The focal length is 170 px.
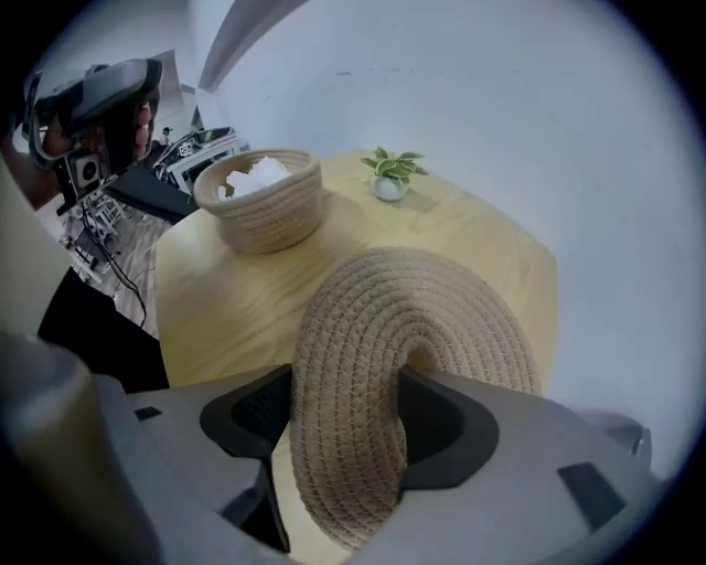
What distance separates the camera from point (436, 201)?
0.27 meters

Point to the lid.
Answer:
[424, 291]

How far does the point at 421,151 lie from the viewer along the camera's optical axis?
13.45 inches

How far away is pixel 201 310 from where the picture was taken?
0.15 meters

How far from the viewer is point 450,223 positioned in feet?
0.78

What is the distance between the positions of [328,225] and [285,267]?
0.279ft

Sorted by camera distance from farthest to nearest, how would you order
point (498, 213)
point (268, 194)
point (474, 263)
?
point (498, 213) > point (474, 263) > point (268, 194)

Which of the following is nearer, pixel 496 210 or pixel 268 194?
pixel 268 194

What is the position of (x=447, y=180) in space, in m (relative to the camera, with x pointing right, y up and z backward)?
(0.237, 0.254, -0.344)

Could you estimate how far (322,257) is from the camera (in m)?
0.19

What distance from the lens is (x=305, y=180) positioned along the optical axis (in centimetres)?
14.9

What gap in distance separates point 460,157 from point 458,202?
0.419ft

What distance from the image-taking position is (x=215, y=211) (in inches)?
5.05

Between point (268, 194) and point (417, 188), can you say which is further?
point (417, 188)

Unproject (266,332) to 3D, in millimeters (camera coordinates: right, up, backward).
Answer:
(-77, -46, -138)

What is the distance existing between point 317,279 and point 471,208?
1.083ft

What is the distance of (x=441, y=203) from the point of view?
0.891 feet

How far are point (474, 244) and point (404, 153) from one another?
6.66 inches
